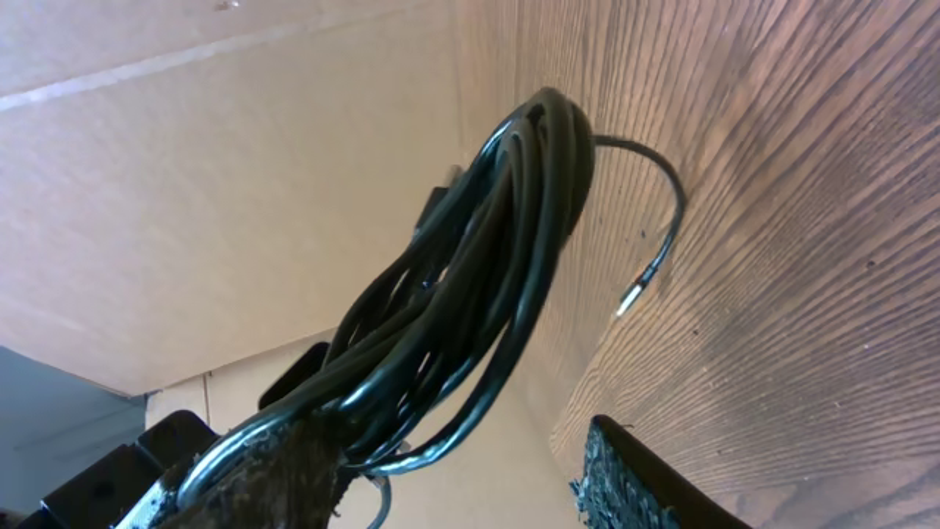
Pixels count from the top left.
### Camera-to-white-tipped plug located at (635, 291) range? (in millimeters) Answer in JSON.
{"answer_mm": 373}

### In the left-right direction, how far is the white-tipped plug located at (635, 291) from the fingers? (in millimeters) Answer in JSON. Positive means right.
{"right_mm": 131}

